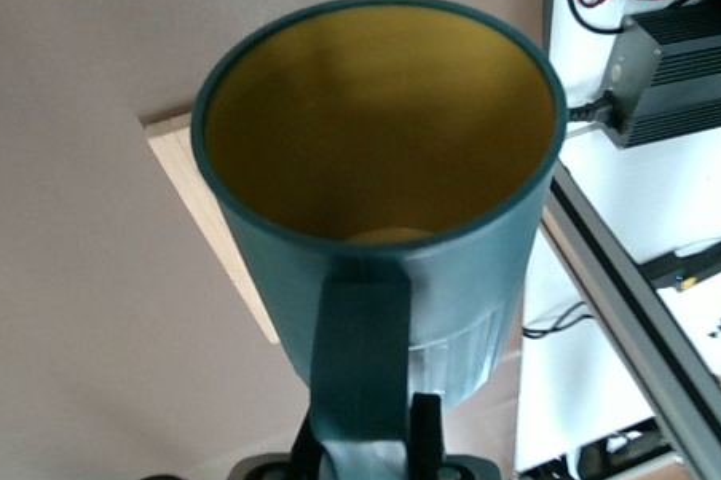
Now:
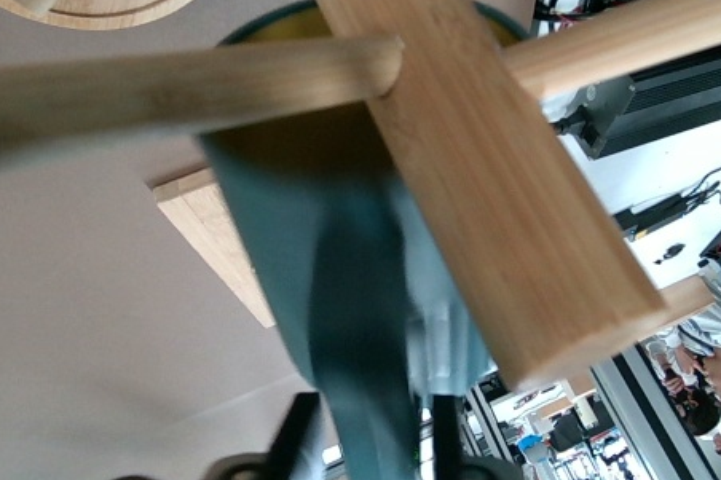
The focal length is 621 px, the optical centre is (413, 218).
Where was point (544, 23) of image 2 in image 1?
out of view
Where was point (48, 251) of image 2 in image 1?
[35, 193]
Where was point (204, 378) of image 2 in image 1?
[207, 410]
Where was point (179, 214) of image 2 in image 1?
[172, 157]
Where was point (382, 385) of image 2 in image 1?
moved
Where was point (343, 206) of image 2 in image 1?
moved
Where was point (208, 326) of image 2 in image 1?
[209, 333]
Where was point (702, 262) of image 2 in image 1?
out of view
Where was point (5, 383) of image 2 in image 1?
out of view
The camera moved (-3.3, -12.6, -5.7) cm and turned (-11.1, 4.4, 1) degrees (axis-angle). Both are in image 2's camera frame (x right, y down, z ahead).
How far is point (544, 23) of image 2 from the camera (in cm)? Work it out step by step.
In image 1: out of view, so can't triangulate
Depth by eye ≈ 51.1 cm
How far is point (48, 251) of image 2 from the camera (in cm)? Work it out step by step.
In image 1: (35, 193)
Lens distortion: small
Without the rotation = (35, 193) rotated by (11.1, -4.4, -1) degrees = (-47, 73)
Disparity in y = 73 - 251 = -178 px
Pixels from centre = 73 - 218 = -145 px
Depth = (focal length · move down - pixels from centre · move ahead) / disparity = (621 · (-12.6) - (-145) · (-5.7)) / (-178) = (-7824.6 - 826.5) / (-178) = -8651.1 / (-178) = 48.6 cm
